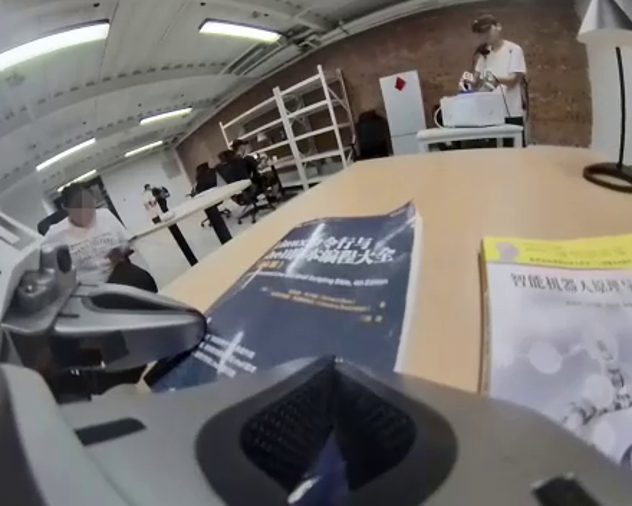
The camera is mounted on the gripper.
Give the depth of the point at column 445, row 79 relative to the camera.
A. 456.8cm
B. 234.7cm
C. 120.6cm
B.
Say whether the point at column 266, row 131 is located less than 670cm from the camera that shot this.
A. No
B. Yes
B.
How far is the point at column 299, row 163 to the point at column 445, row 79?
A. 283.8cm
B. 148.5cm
A.
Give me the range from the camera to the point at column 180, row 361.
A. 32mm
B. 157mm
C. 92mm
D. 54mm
B.
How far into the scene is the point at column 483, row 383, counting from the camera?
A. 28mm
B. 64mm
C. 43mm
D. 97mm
D.
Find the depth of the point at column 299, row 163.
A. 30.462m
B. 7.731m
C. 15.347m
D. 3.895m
D.
